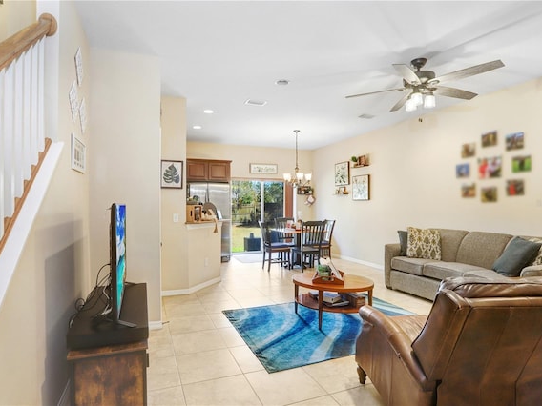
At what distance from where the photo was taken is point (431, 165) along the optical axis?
5.29m

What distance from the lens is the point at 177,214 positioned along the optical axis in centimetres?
431

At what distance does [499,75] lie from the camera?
149 inches

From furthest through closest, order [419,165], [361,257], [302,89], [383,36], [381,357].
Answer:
[361,257]
[419,165]
[302,89]
[383,36]
[381,357]

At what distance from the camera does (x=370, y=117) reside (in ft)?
18.2

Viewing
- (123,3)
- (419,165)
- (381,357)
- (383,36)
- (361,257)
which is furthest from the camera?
(361,257)

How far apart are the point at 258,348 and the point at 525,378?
1913 millimetres

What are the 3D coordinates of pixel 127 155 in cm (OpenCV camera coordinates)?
(-147, -48, 313)

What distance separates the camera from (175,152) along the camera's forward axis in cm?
428

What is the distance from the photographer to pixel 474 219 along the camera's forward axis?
4.62 m

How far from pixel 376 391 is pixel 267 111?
4165 mm

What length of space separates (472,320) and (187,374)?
2020 millimetres

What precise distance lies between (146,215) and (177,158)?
4.29 feet

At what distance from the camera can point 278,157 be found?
8302 millimetres

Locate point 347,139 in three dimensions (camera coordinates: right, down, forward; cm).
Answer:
(181, -150, 732)

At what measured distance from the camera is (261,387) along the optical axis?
2.24 metres

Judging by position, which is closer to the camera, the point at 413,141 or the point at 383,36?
the point at 383,36

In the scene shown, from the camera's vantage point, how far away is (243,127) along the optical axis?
6100 mm

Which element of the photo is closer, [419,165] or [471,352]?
[471,352]

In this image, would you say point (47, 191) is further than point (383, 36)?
No

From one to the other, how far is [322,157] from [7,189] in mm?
7496

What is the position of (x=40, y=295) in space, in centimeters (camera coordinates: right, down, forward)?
(-123, 50, 163)

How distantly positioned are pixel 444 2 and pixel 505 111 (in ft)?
8.46
